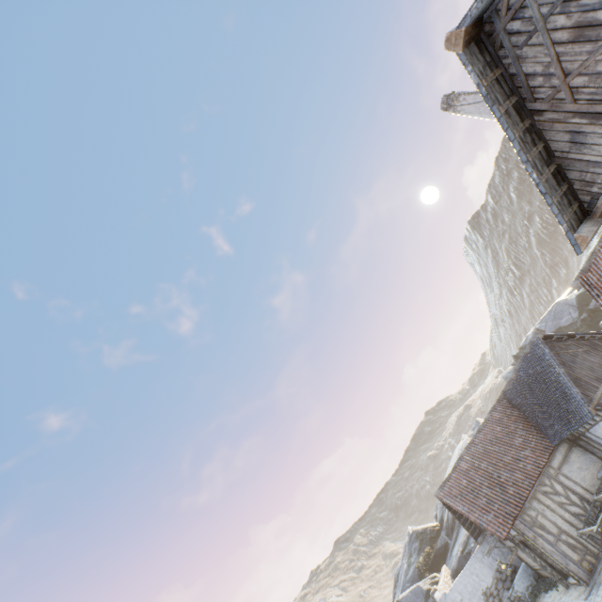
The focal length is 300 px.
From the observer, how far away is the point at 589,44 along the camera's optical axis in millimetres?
4543

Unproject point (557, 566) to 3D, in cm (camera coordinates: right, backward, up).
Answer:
(1208, -1419, -1252)

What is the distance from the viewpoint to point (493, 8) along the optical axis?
499 cm

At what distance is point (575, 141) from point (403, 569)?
41.0 metres

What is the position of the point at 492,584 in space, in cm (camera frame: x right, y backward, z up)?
(1098, -1727, -1627)

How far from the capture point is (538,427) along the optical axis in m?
16.5

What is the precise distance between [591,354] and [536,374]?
7.89 ft

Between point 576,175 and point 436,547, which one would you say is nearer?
point 576,175

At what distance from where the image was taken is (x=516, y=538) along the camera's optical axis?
15000 millimetres

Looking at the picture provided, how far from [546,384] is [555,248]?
86.5m

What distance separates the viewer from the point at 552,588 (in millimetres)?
15039

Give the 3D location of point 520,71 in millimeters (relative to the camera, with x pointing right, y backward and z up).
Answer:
(3845, -5270, 4010)

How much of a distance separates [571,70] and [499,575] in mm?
24248

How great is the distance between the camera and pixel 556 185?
5.76m

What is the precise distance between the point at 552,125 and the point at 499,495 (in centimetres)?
1712

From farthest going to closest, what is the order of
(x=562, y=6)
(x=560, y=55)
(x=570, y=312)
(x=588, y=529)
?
(x=570, y=312) → (x=588, y=529) → (x=560, y=55) → (x=562, y=6)

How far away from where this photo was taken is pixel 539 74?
5148 mm

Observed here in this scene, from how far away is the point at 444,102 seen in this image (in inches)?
452

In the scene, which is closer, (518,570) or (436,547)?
(518,570)

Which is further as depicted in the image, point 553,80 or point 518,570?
point 518,570

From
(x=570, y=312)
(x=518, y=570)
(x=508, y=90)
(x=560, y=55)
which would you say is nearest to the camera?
(x=560, y=55)

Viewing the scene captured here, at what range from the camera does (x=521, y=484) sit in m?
14.9

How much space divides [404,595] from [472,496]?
17820mm
